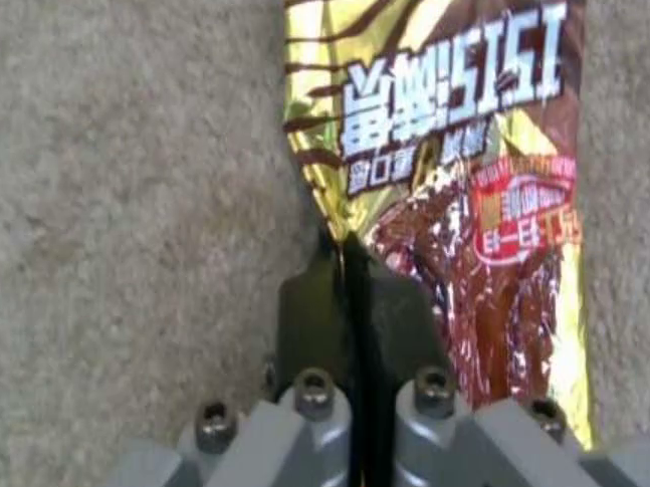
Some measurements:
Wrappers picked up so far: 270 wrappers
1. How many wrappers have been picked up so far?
270 wrappers
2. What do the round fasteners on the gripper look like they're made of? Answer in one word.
Metal
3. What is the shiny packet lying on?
The shiny packet is lying on a speckled greyish-beige surface that looks like carpet.
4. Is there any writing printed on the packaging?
Yes, there is.
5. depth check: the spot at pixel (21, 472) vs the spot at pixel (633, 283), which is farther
spot at pixel (633, 283)
